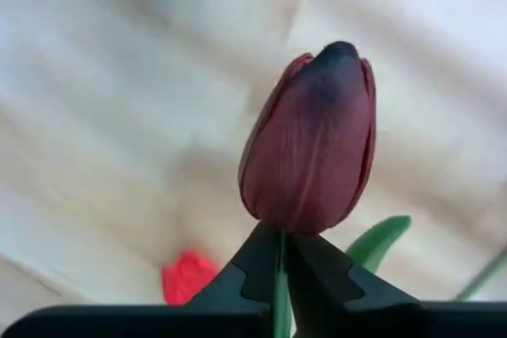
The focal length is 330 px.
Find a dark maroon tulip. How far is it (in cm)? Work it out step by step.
Location: (309, 151)
Endpoints: (280, 226), (354, 47)
Apparent size = sqrt((354 - 280)^2 + (226 - 47)^2) = 194 px
Actual size ≈ 5.3 cm
Distance from the camera = focal length * actual size / apparent size = 330 * 5.3 / 194 = 9.0 cm
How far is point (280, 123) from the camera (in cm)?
8.9
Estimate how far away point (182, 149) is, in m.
0.227
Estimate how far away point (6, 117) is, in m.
0.221
